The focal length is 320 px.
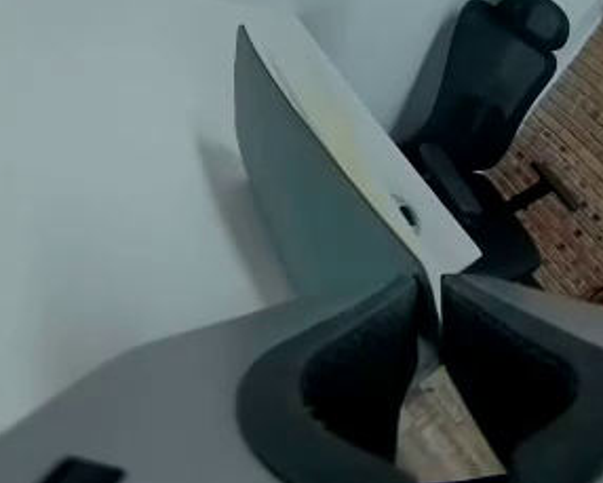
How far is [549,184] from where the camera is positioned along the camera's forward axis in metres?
0.863

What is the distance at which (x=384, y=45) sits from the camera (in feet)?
2.372

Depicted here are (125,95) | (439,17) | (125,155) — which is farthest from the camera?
(439,17)

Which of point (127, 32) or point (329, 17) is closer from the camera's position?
point (127, 32)

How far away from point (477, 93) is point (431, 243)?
75.8cm

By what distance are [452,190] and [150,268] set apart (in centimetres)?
60.5

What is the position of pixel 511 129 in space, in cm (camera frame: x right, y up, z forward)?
(74.1, 37.0, 92.6)

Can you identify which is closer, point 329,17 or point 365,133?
point 365,133

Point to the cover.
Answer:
[321, 167]

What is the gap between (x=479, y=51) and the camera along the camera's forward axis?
71.1 centimetres

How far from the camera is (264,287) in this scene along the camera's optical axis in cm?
27.7

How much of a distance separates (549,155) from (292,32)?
4.298ft

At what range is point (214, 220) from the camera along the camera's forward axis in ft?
0.942

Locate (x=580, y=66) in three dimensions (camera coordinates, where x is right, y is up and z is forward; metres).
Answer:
(1.178, 0.693, 0.866)

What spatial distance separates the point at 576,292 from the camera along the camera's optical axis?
121.5 cm

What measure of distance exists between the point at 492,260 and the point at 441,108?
0.487 meters

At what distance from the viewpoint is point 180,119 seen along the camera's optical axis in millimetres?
323

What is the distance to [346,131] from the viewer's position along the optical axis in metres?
0.418
